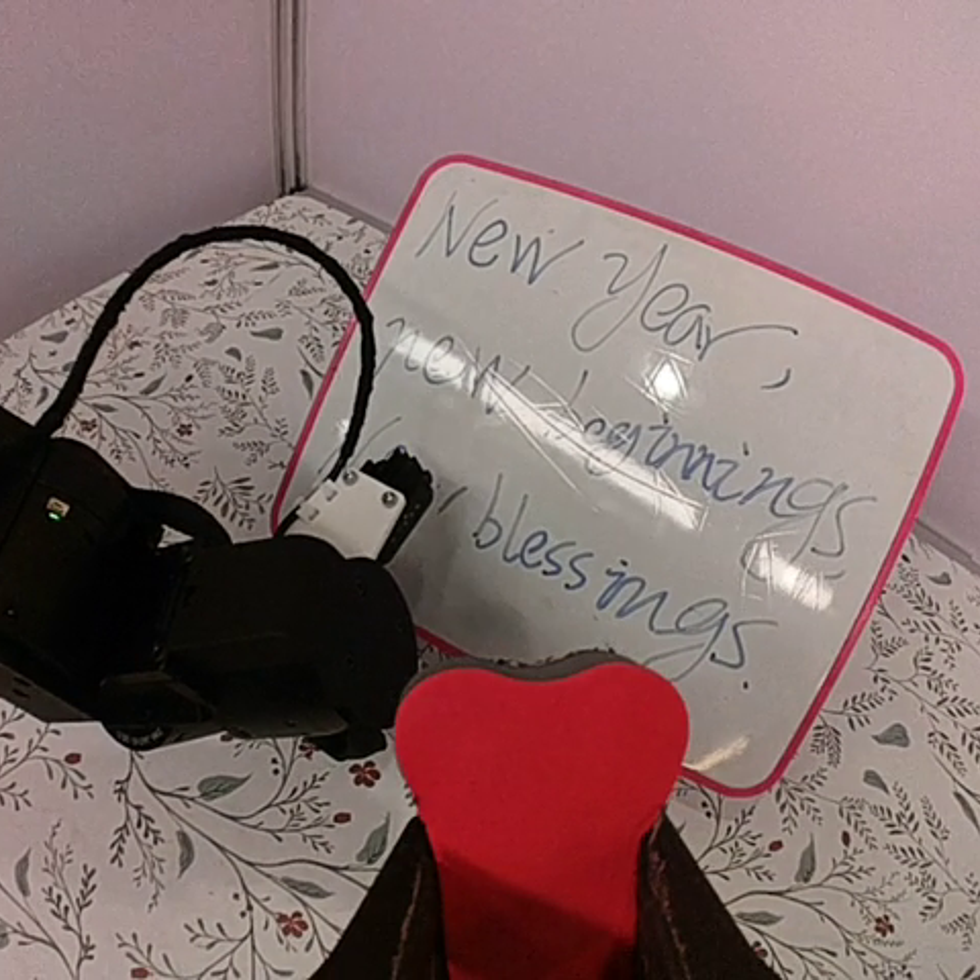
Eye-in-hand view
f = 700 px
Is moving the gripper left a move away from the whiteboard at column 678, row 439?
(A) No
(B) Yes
B
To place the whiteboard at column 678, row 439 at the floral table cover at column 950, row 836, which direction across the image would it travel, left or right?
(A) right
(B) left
A
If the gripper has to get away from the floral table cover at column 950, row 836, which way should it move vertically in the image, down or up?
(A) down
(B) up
B
